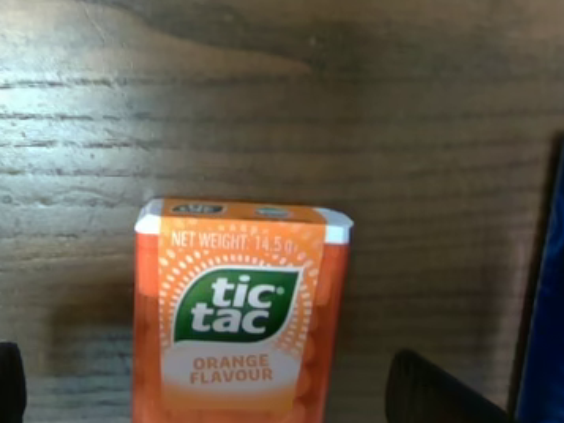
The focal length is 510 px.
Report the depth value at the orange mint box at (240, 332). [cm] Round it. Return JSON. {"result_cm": 9}
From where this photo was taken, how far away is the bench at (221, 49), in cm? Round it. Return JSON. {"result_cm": 10}
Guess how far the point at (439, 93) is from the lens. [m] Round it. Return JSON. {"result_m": 0.11}
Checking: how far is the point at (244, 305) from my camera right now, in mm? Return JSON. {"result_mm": 91}
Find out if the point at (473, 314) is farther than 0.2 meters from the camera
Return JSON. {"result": false}
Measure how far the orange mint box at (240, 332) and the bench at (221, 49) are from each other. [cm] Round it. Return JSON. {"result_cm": 5}
